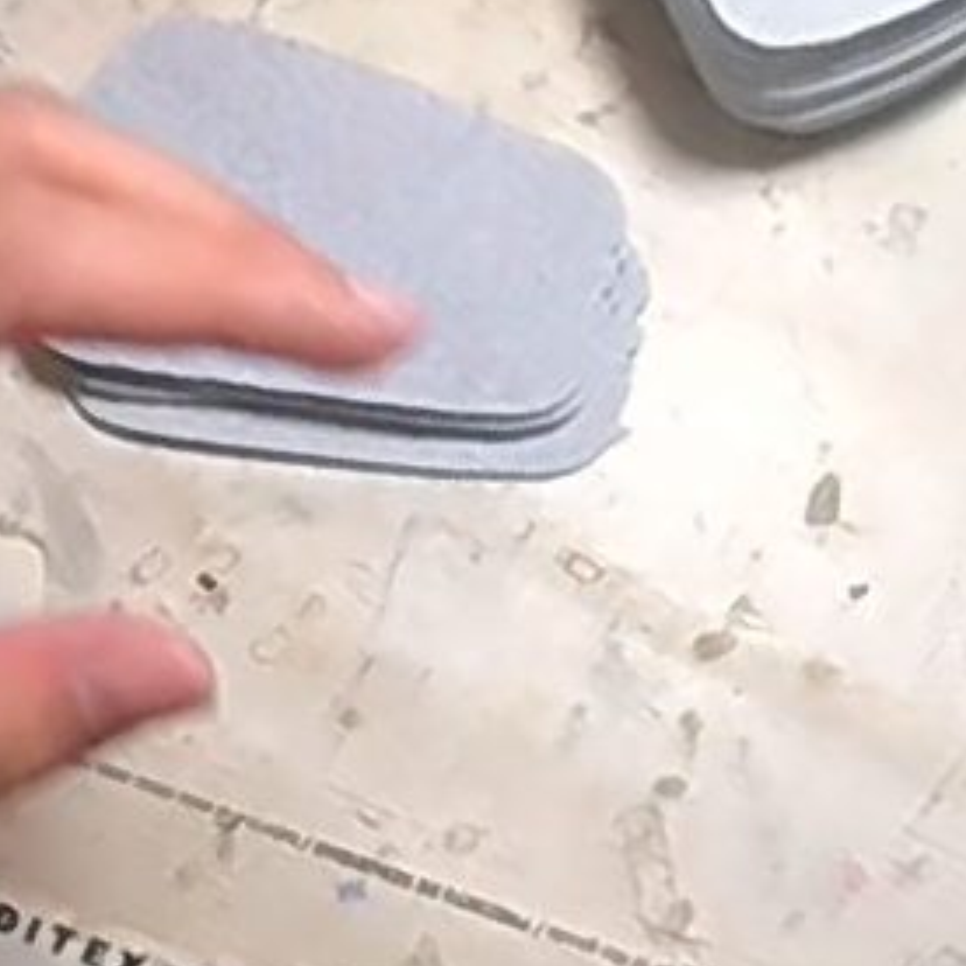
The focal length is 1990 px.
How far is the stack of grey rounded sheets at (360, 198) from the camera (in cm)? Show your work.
Edge pixels: (51, 348), (639, 348)
Actual span ≈ 10.9 cm
Apparent span = 639 - 51 = 588 px
Distance = focal length * actual span / apparent span = 1990 * 10.9 / 588 = 36.9 cm
